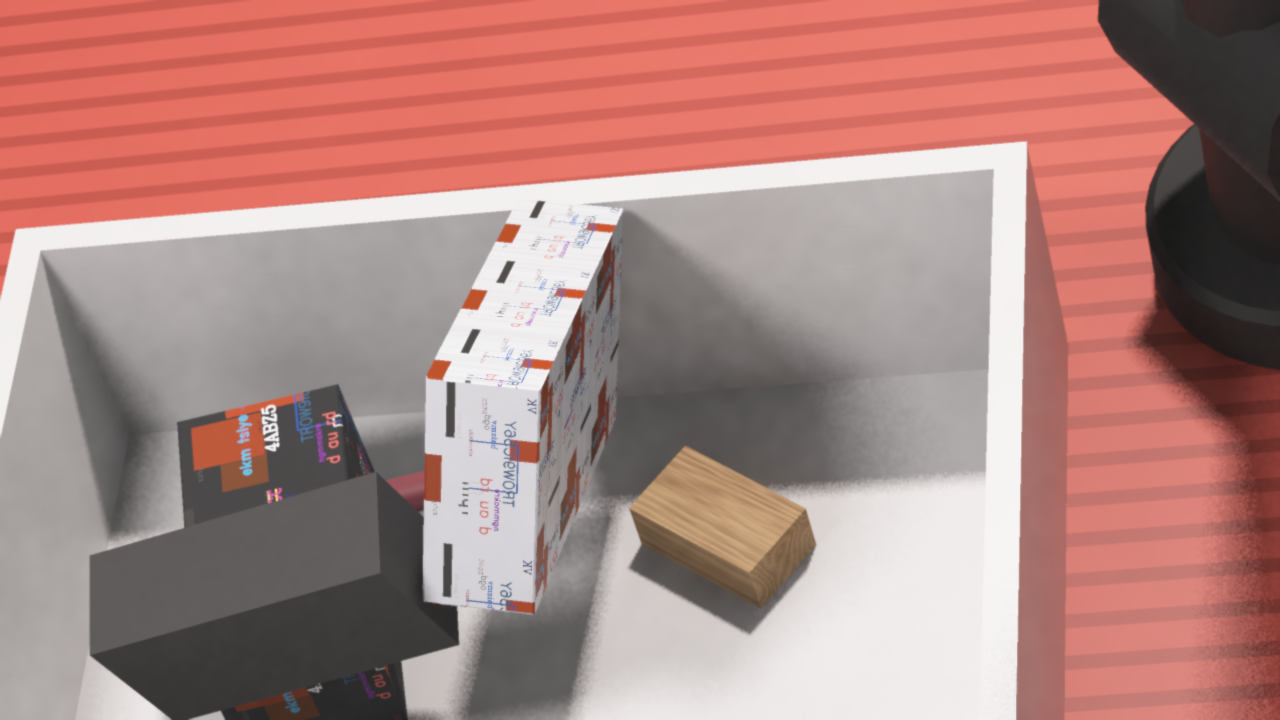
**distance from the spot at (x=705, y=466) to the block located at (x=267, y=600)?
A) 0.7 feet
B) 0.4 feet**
A

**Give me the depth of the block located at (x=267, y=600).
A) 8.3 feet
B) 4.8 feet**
B

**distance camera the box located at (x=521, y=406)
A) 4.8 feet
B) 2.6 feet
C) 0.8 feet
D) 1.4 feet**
A

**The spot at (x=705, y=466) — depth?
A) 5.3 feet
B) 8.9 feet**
A

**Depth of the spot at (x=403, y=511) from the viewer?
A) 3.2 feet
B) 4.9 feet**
B

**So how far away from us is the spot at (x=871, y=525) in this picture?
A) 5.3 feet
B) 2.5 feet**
A

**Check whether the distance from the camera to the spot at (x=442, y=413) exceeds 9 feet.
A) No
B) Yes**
A

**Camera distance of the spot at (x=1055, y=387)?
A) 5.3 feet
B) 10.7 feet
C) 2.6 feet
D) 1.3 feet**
A

